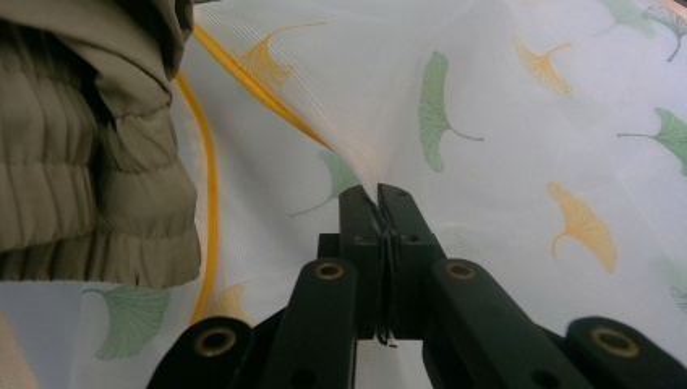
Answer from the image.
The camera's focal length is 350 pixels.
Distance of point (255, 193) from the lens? Its depth is about 22.4 centimetres.
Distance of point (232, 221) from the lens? Its depth is about 21.7 centimetres.
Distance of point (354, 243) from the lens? Its depth is about 8.3 centimetres.
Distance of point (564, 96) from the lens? Its depth is about 25.6 centimetres.
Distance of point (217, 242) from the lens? Its depth is about 21.1 centimetres.
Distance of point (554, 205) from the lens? Its depth is about 22.3 centimetres.
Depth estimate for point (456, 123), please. About 24.6 centimetres.
